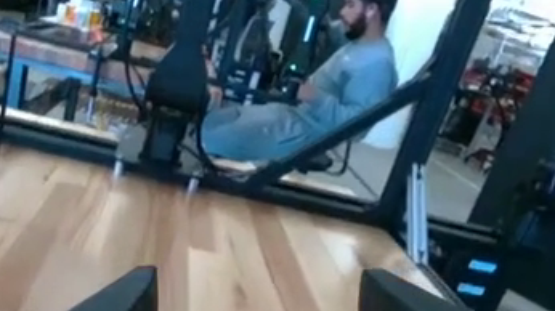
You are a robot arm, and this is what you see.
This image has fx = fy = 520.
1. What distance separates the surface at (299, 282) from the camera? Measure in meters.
~0.556 m
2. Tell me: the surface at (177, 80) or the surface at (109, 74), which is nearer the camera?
the surface at (177, 80)
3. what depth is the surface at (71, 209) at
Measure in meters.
~0.555 m
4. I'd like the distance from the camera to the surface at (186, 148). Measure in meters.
~0.751 m
